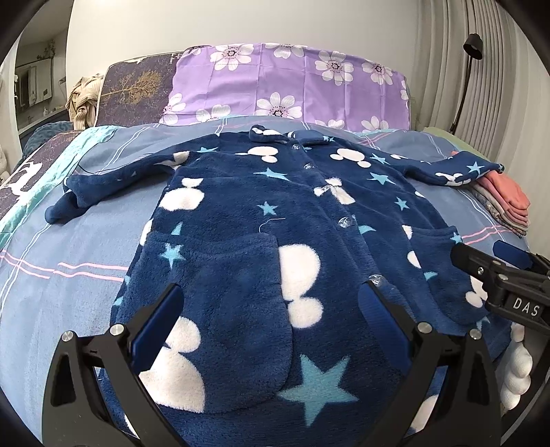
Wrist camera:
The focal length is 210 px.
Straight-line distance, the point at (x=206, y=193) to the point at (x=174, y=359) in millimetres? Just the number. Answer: 208
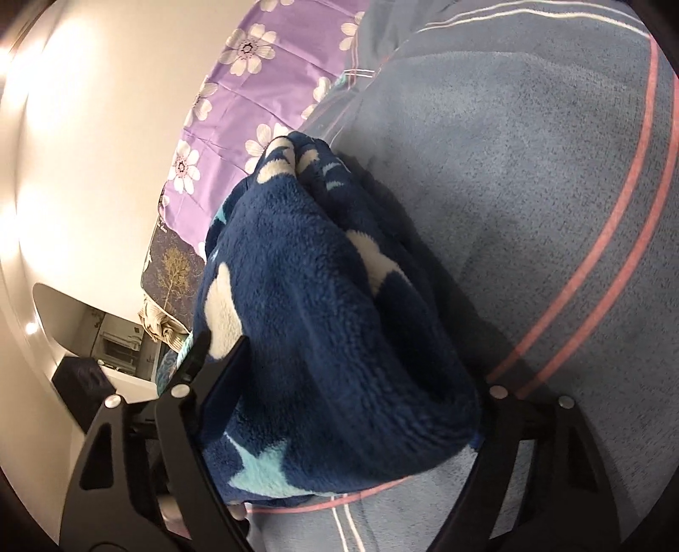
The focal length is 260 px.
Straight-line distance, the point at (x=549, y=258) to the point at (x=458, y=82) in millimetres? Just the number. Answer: 112
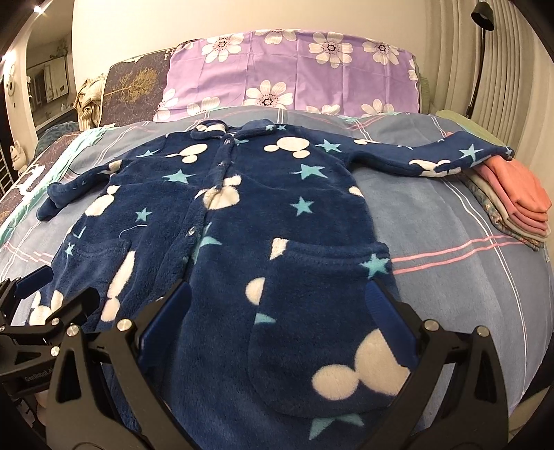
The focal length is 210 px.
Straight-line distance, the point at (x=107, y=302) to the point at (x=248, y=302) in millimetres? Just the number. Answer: 147
